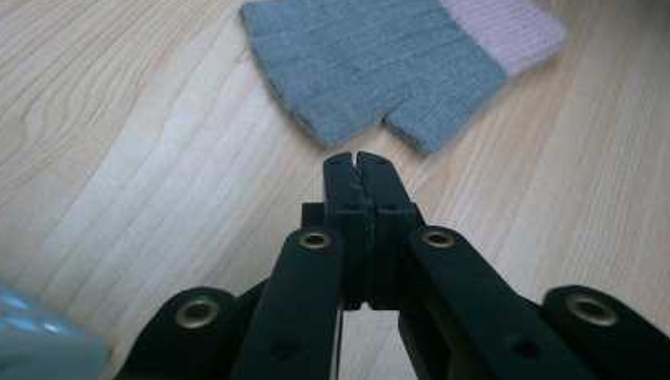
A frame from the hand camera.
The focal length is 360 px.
Of pixel (619, 267) and pixel (95, 277), which lies nearer to the camera?
=> The nearer one is pixel (95, 277).
Would you say pixel (58, 138) or pixel (636, 186) is farther from the camera?
=> That would be pixel (636, 186).
What is the Euclidean distance between pixel (596, 354) and pixel (299, 216)?
=> About 11 cm, straight-line.
Does pixel (131, 219) fall at a range of less than 30 cm from the camera?
=> Yep
